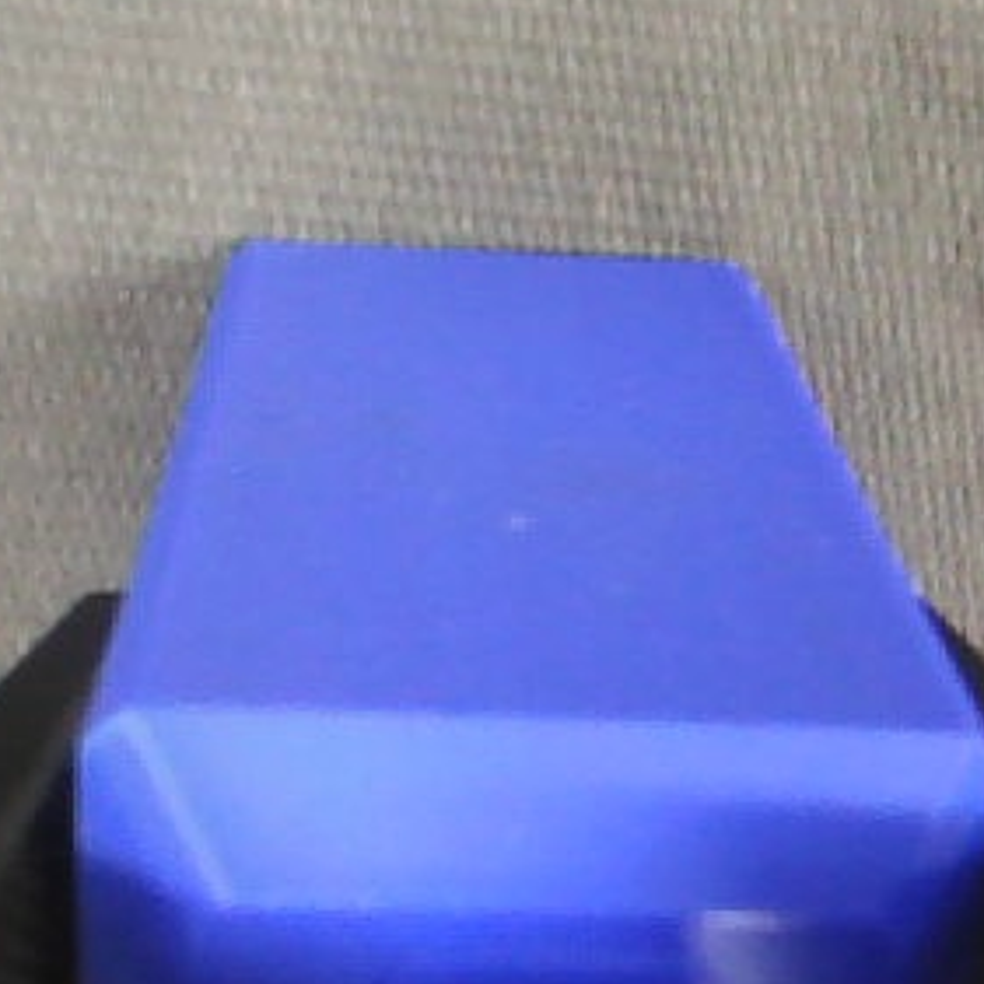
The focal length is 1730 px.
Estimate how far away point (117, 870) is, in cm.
8.5
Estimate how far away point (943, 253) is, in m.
0.163
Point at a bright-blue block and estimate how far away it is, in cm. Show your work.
Position in the image: (548, 782)
Edges: (92, 714), (975, 714)
Size in the image = 975 − 92 = 883 px
Actual size ≈ 4.5 cm
Depth = focal length × actual size / size in the image = 1730 × 4.5 / 883 = 8.8 cm
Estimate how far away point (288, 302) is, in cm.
14.2
